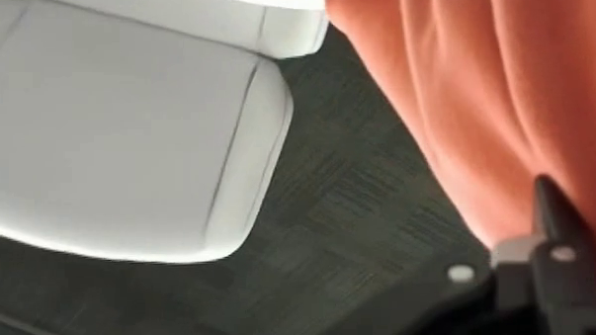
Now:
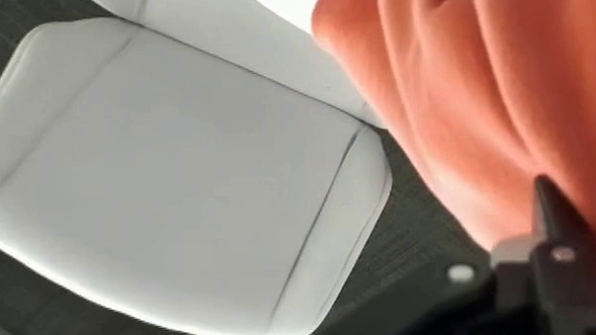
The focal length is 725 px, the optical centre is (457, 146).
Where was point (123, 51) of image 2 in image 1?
[20, 22]
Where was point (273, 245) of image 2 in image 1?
[193, 176]
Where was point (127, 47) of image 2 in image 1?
[24, 18]
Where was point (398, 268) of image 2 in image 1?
[333, 185]
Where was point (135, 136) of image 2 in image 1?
[47, 98]
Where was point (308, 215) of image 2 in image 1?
[221, 145]
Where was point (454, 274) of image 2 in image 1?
on the gripper
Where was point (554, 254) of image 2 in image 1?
on the gripper
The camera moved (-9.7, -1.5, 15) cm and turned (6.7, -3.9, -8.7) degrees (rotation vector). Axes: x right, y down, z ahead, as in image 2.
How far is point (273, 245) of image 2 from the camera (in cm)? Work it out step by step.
In image 1: (193, 176)
Lens distortion: small
Corrected for the turn = (193, 176) rotated by (-6.7, 3.9, 8.7) degrees = (238, 224)
Parallax in x = 238 - 273 = -35 px
Pixels from centre = 238 - 457 = -219 px
Depth = (focal length * move right - pixels from centre * move ahead) / parallax = (725 * (-9.7) - (-219) * 15) / (-35) = (-7032.5 - (-3285)) / (-35) = -3747.5 / (-35) = 107.1 cm
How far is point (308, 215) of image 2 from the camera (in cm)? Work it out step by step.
In image 1: (221, 145)
Lens distortion: small
Corrected for the turn = (221, 145) rotated by (-6.7, 3.9, 8.7) degrees = (270, 197)
Parallax in x = 270 - 308 = -38 px
Pixels from centre = 270 - 457 = -187 px
Depth = (focal length * move right - pixels from centre * move ahead) / parallax = (725 * (-9.7) - (-187) * 15) / (-38) = (-7032.5 - (-2805)) / (-38) = -4227.5 / (-38) = 111.2 cm
